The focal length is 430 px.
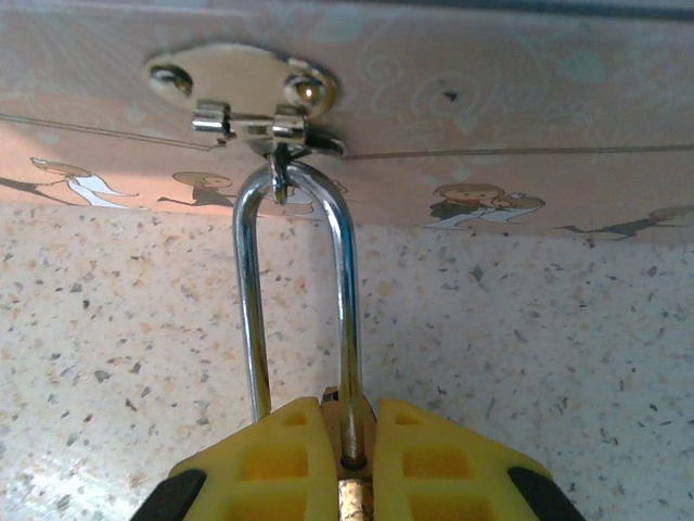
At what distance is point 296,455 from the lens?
7.1 cm

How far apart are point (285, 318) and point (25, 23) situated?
86 millimetres

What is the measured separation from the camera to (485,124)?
6.6 cm

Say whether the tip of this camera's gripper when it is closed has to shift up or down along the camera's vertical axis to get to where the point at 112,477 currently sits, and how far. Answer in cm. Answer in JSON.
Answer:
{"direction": "down", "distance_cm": 2.3}

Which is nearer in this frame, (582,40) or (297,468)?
(582,40)

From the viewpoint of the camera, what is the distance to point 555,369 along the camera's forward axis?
0.118 meters

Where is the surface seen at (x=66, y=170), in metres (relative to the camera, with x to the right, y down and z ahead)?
(-0.065, -0.022, 0.097)

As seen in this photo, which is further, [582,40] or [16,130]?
[16,130]

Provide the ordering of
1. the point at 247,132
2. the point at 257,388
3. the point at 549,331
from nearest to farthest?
1. the point at 247,132
2. the point at 257,388
3. the point at 549,331

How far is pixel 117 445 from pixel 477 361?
0.335ft

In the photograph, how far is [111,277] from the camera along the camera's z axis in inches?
4.87

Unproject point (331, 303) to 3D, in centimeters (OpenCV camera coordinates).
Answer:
(-0.5, 1.1, 12.1)

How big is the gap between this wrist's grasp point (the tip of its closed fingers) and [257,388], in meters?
0.023

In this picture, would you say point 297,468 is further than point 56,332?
No

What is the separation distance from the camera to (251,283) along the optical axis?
0.290 ft

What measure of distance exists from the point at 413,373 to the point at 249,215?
0.065 m

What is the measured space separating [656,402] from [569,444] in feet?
0.089

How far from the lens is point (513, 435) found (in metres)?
0.115

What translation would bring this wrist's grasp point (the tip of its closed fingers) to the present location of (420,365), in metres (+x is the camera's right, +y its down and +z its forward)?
(0.019, -0.007, 0.025)

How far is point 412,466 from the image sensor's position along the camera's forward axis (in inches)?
2.80

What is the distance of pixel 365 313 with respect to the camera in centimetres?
12.1

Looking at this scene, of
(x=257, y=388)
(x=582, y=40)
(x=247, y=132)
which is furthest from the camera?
(x=257, y=388)

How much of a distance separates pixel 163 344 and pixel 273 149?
2.89 inches

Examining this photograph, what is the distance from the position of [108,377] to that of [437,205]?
0.102m

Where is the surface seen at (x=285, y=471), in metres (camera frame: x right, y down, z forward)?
(-0.011, 0.035, 0.071)

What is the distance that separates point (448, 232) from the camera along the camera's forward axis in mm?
124

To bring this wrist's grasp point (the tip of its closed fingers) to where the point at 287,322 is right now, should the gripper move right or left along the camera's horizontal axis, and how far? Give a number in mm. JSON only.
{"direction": "left", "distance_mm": 19}
